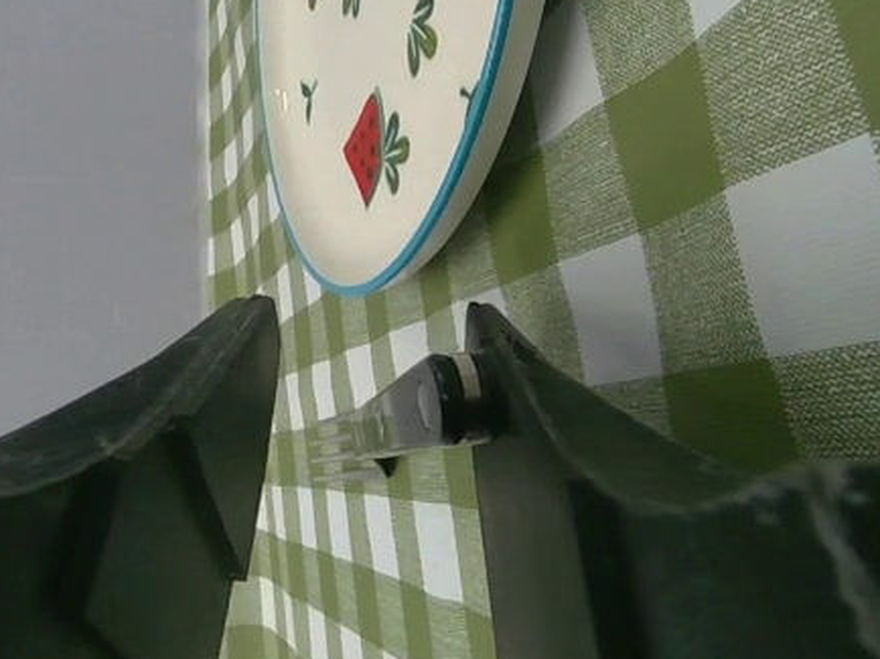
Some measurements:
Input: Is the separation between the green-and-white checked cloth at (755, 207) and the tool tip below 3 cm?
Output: no
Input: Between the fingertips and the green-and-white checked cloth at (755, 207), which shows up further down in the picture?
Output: the fingertips
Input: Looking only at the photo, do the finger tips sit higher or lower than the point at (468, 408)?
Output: higher
